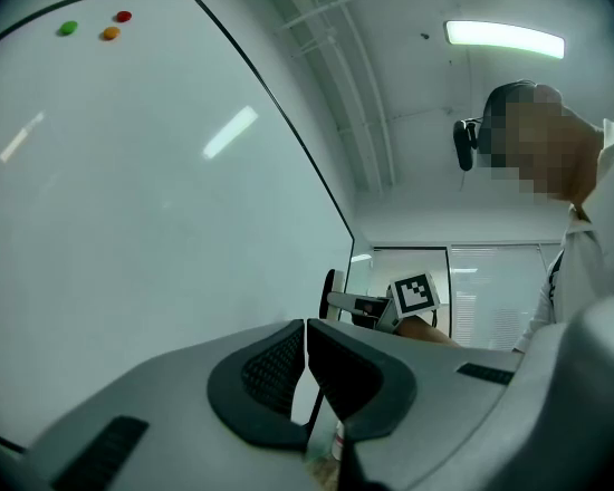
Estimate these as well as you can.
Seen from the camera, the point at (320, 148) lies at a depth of 1528 mm.
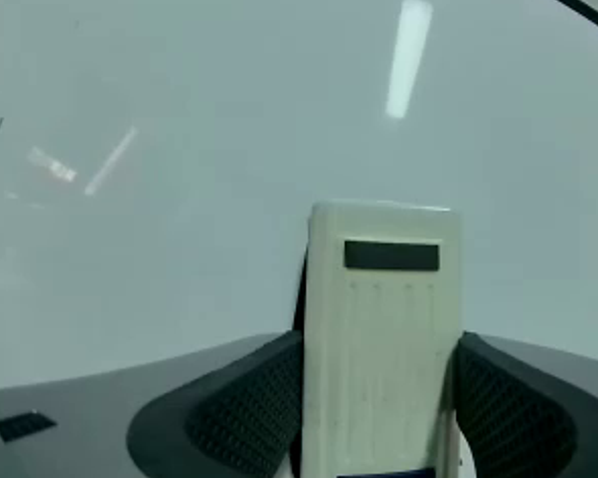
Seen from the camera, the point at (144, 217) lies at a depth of 147 mm.
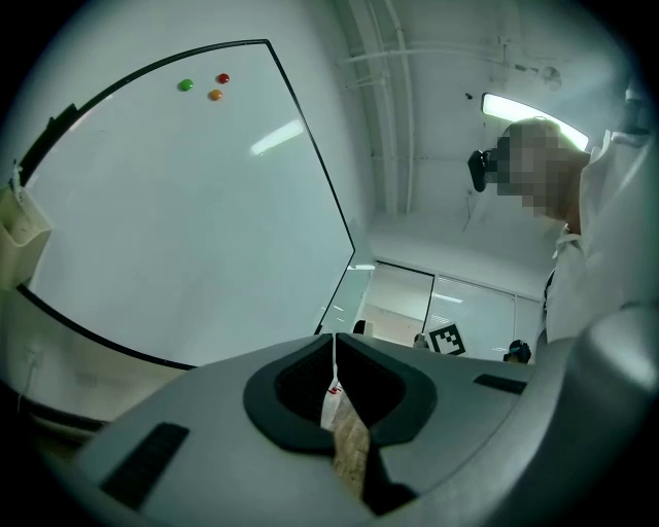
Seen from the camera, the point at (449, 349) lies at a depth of 194 mm.
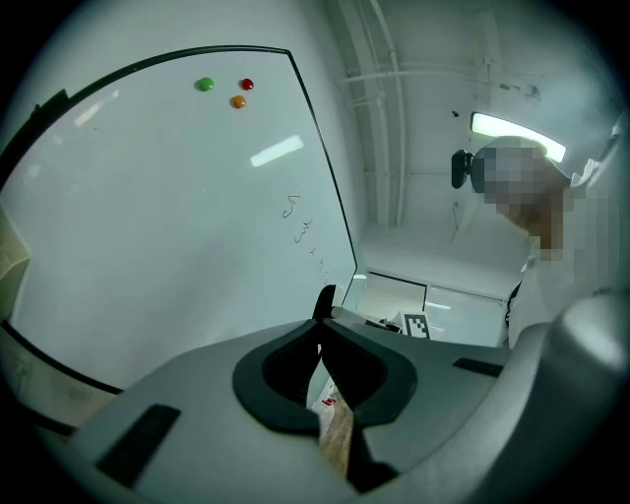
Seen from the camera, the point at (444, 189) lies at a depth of 1826 mm.
